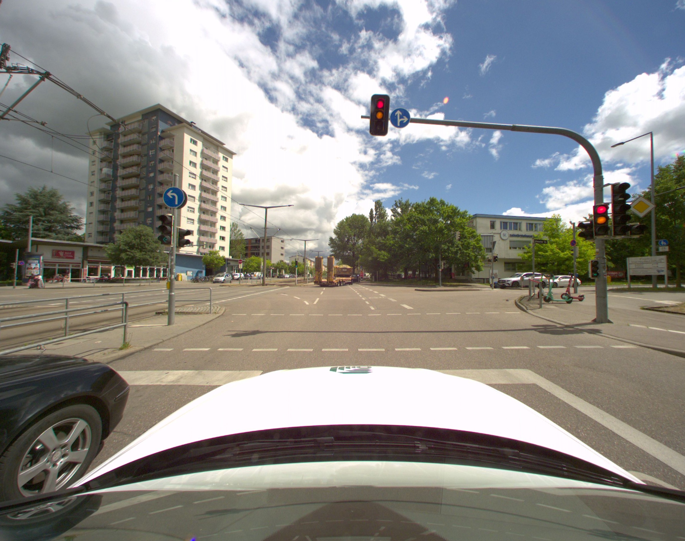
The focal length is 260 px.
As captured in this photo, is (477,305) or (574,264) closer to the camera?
(477,305)

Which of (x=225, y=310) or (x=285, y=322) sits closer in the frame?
(x=285, y=322)

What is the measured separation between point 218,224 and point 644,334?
3022 inches

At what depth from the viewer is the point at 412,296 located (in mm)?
15954

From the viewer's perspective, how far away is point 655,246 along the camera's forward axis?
53.5ft

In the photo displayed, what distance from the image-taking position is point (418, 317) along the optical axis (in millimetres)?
8317

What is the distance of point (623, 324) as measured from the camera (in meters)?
6.50

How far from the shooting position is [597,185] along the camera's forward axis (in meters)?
6.97

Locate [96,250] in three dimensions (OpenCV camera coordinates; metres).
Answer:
(-42.31, -3.09, 43.16)

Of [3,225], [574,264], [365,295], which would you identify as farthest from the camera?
[574,264]

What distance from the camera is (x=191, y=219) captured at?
62145 millimetres

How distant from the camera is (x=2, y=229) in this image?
4886 millimetres

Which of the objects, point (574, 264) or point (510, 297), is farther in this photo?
point (574, 264)

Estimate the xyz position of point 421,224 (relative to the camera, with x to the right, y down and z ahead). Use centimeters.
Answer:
(1064, -628, 3681)

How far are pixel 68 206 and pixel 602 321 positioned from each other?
83874 mm

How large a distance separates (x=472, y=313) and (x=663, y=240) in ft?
56.6

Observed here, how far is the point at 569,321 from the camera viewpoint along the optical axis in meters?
7.11

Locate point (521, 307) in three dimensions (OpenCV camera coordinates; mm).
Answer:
(6705, 1468, 9843)

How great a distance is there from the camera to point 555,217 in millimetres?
41199

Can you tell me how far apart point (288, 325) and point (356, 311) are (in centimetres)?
323

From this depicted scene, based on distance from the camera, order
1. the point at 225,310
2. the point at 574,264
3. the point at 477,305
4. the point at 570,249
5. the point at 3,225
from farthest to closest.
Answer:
the point at 570,249 > the point at 574,264 > the point at 477,305 > the point at 225,310 > the point at 3,225

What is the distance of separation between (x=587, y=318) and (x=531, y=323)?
1808 millimetres

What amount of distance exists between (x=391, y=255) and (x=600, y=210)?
1379 inches
